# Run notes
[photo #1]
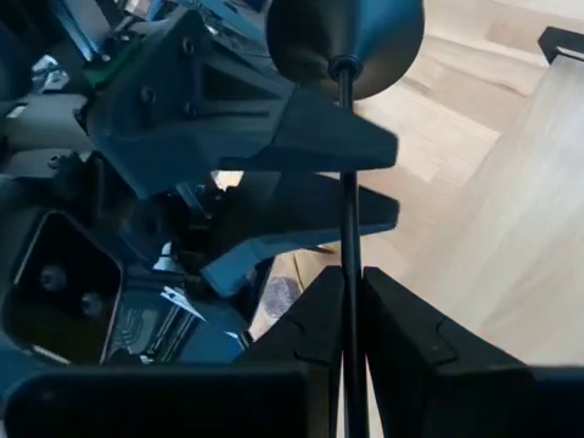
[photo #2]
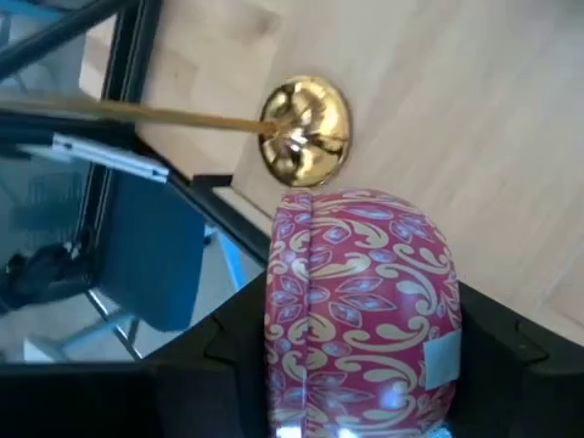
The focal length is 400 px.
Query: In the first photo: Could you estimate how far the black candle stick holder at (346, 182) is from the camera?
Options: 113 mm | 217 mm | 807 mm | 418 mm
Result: 113 mm
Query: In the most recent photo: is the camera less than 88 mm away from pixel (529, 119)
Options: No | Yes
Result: No
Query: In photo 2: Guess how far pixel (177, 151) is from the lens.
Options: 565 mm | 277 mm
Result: 565 mm
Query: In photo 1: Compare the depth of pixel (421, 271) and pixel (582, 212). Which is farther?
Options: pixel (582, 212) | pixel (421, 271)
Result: pixel (421, 271)
